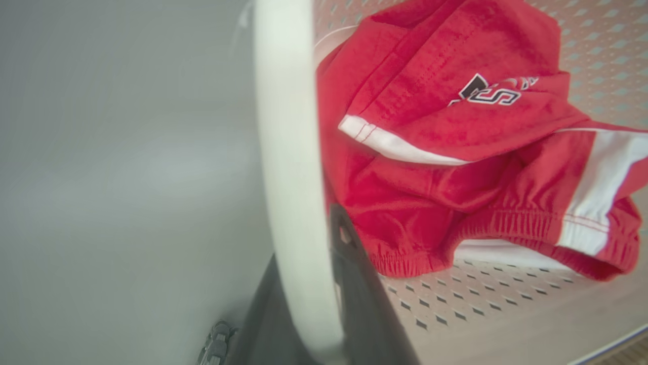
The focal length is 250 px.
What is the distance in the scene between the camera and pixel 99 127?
32.4 cm

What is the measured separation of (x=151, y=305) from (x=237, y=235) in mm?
158

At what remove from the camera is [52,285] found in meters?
0.322

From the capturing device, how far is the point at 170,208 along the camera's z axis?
0.351 meters

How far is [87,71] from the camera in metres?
0.314

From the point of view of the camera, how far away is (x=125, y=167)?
1.099 ft

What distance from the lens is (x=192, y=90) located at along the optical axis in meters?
0.347

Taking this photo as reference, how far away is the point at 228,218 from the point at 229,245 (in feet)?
0.137

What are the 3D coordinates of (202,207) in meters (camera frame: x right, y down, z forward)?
(-0.180, 0.019, 0.361)

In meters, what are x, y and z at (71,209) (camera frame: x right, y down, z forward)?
(-0.346, 0.019, 0.323)

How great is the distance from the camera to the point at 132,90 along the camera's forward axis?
0.330 meters

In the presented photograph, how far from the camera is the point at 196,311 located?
0.369m

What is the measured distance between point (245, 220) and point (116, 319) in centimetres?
22.8

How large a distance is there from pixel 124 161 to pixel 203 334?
27.9 cm

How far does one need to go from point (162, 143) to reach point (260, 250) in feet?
0.687

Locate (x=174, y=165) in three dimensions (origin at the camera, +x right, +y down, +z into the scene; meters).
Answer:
(-0.214, -0.042, 0.350)

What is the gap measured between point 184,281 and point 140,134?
8.60 inches

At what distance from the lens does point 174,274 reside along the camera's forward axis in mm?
357
